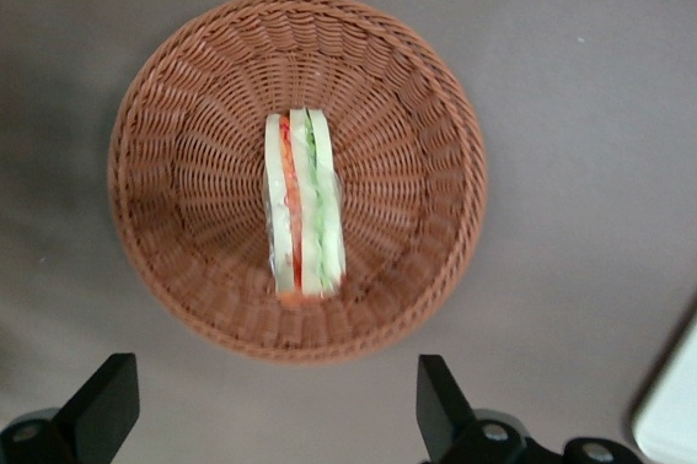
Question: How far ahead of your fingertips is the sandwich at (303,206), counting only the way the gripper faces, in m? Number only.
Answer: 0.177

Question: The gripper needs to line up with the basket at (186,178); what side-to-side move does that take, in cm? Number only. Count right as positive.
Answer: -10.1

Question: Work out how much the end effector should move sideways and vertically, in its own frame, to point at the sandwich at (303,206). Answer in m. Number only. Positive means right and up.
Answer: 0.004, 0.025

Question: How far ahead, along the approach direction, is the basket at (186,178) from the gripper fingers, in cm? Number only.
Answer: 26.4

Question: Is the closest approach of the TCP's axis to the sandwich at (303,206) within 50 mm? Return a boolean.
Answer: true

